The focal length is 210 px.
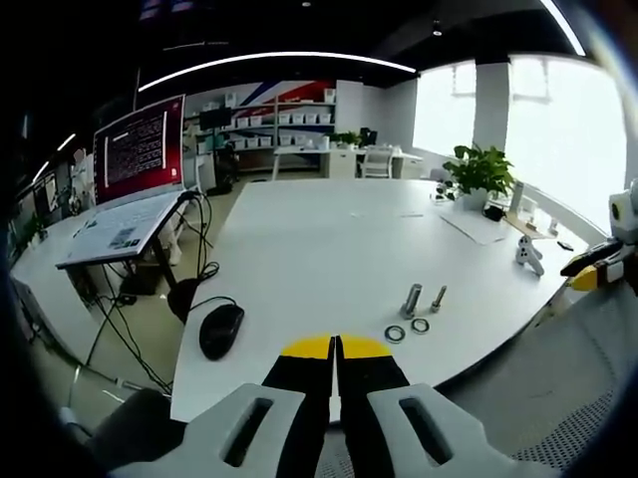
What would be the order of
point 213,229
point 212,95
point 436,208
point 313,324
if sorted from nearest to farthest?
point 313,324, point 436,208, point 213,229, point 212,95

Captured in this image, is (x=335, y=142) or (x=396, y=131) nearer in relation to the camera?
(x=335, y=142)

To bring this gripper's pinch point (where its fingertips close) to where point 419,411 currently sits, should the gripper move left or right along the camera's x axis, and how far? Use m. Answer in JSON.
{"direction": "right", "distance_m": 0.030}

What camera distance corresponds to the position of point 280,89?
14.060 feet

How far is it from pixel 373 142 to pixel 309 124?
203.5cm

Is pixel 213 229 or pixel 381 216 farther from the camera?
pixel 213 229

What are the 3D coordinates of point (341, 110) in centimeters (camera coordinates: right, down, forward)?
(25.7, -345.4, 472.9)

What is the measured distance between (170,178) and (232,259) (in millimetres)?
269

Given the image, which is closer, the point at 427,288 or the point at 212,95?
the point at 427,288

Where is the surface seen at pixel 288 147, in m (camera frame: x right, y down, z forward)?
(-0.739, -1.629, 3.330)

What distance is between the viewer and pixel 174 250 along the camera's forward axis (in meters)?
1.71

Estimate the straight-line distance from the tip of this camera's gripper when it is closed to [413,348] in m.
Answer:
0.25

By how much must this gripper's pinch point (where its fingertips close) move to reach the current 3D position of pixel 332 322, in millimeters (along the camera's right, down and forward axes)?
(4, 87, 222)

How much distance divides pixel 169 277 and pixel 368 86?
610.5 cm

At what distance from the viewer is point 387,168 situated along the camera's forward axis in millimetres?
3152

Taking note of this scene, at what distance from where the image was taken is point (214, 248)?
53.3 centimetres

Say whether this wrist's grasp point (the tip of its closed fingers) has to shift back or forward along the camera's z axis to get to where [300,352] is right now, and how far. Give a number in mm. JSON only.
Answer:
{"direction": "back", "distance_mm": 38}

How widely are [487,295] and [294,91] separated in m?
5.83

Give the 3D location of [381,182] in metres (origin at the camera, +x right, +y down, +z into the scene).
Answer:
(0.304, -0.365, 1.231)

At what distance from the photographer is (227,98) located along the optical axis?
4071 millimetres

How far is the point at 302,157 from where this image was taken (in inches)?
195.20

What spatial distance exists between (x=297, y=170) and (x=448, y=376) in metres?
5.25

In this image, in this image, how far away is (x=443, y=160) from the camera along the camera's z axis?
3073 mm

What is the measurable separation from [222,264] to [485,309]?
626 millimetres

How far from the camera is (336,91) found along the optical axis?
444.5 cm

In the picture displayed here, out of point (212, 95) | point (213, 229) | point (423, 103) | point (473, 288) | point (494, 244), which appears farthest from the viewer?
point (212, 95)

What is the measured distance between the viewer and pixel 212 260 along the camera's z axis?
0.48 m
